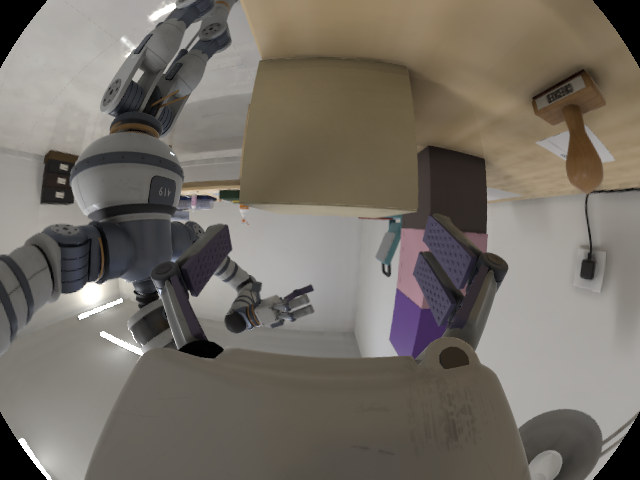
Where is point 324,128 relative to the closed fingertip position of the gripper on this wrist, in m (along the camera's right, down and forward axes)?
(-0.001, -0.062, -0.021)

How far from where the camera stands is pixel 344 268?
3073mm

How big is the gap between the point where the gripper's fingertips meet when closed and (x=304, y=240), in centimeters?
292.9

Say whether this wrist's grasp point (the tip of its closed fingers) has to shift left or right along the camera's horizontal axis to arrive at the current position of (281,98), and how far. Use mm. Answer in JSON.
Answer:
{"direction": "left", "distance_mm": 26}

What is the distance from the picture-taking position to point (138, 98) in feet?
1.04

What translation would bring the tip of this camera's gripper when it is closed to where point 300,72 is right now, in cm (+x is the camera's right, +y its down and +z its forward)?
(-1.5, -10.4, -2.3)

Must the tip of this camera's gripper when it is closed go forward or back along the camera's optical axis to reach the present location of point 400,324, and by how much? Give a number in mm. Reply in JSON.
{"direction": "forward", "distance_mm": 181}

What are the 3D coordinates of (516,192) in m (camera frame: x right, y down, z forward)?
(0.475, -0.115, 0.369)

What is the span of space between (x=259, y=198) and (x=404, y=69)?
125 millimetres

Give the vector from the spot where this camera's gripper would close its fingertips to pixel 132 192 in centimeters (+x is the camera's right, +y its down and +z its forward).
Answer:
(-36.7, -9.3, 17.7)

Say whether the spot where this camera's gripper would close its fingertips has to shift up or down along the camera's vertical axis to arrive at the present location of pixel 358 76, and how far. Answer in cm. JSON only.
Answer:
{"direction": "up", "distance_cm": 10.1}

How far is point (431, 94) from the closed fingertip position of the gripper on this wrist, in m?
0.14

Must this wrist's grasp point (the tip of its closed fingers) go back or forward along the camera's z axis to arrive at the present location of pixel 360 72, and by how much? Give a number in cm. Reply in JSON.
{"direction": "back", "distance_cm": 2.4}

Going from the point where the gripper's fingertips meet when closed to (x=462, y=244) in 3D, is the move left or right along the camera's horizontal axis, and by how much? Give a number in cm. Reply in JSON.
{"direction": "right", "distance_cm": 6.2}

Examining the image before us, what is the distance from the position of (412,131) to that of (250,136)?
0.09 metres

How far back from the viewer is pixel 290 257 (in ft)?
10.07

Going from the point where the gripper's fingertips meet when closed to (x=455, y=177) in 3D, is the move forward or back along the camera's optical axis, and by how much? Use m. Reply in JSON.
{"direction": "forward", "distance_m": 0.108}

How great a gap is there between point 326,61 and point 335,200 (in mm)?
93

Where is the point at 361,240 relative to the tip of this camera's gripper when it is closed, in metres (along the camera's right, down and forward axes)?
(0.581, 0.006, 2.915)

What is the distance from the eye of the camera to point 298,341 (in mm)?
2793
